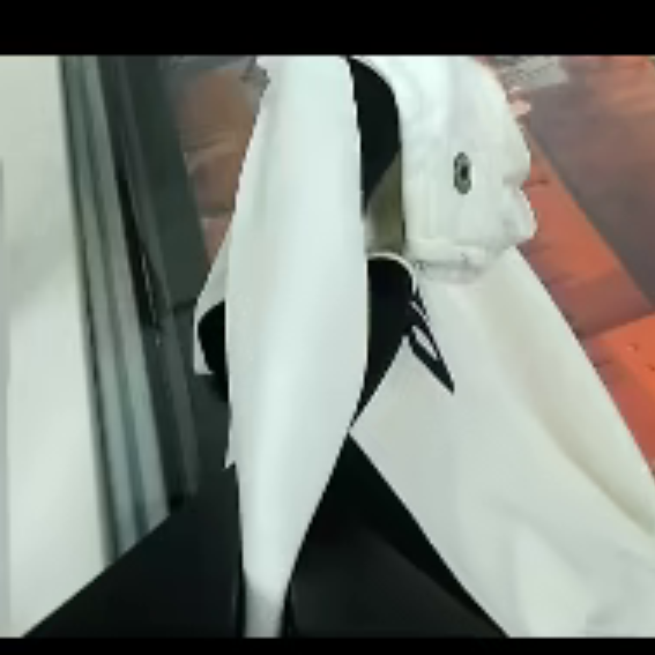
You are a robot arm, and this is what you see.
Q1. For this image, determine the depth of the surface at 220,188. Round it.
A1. 0.71 metres

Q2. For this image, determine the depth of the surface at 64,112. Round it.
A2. 0.86 metres

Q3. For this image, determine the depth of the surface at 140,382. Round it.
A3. 0.57 metres

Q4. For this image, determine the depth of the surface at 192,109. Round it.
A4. 0.81 metres

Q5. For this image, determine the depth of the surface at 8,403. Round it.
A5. 0.59 metres

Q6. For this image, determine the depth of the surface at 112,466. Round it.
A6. 0.53 metres

